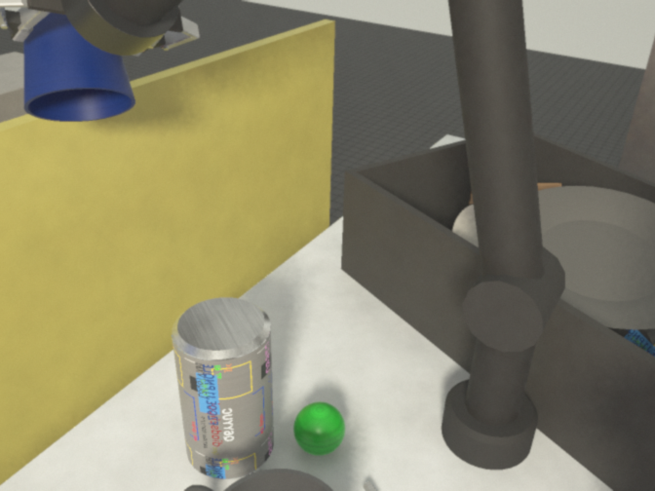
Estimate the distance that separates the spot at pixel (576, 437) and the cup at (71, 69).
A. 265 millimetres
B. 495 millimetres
B. 495 millimetres
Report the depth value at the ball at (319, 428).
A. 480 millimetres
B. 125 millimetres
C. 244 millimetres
A. 480 millimetres
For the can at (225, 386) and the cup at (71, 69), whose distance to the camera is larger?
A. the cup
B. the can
A. the cup
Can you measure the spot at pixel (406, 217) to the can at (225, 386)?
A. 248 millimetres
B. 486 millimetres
A. 248 millimetres
